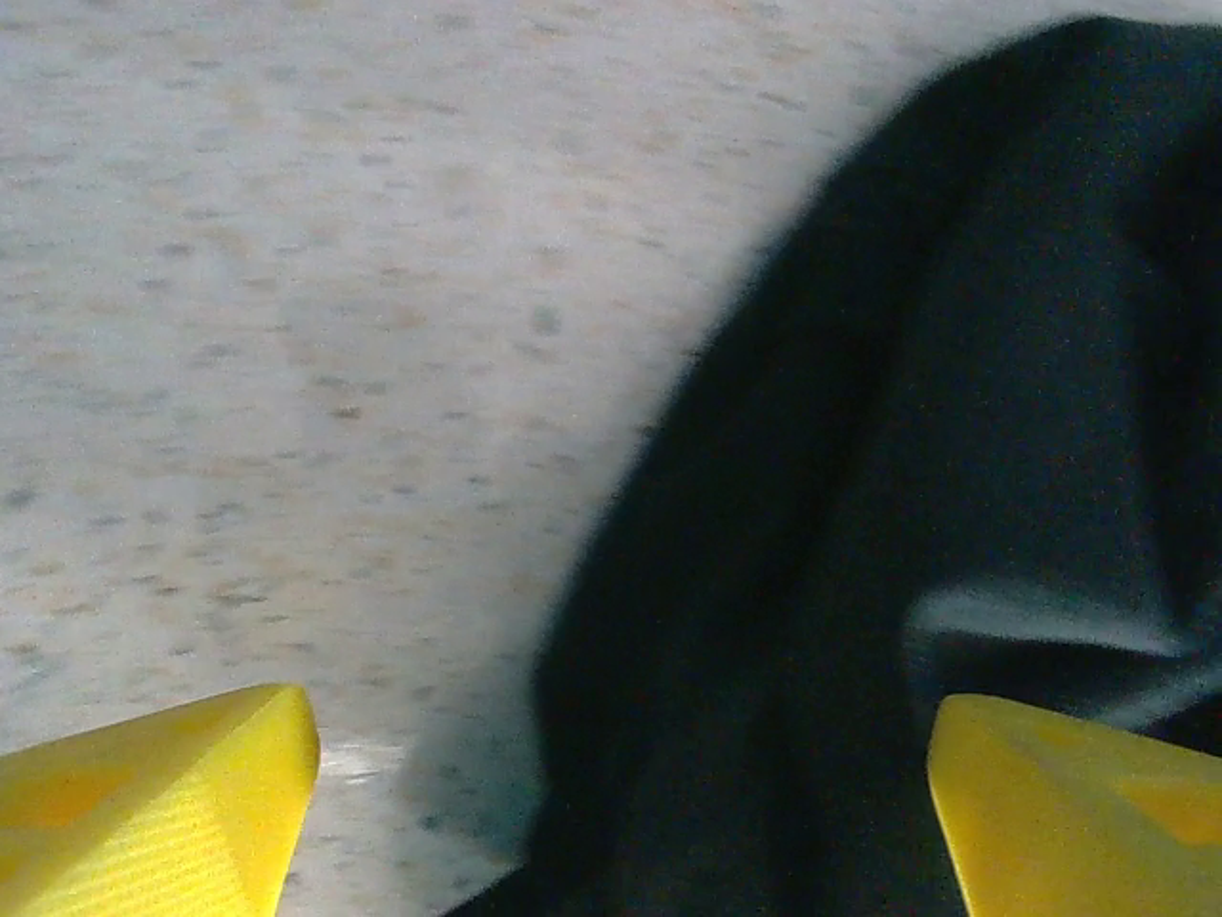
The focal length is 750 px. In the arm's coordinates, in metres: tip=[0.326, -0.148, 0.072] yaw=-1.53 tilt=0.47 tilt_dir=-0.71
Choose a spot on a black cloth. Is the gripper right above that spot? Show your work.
Black cloth: pixel (927, 478)
Spot straight below the gripper: (524, 591)
Error right in the picture ≈ 0.051 m
Error up in the picture ≈ 0.028 m
Picture right, in the arm's axes = (cos(yaw), sin(yaw)) = (cos(-1.53), sin(-1.53)) = (0.041, -0.999)
Picture up, in the arm's axes = (-sin(yaw), cos(yaw)) = (0.999, 0.041)
Move = error right · picture right + error up · picture up = 0.051 · (0.041, -0.999) + 0.028 · (0.999, 0.041) = (0.030, -0.050) m
Goal = tip + move = (0.326, -0.148) + (0.030, -0.050) = (0.356, -0.198) m
Length of the move = √(0.030² + (-0.050)²) = 0.058 m
Lined up (within 0.02 m)? 0.058 ≥ 0.02, so no
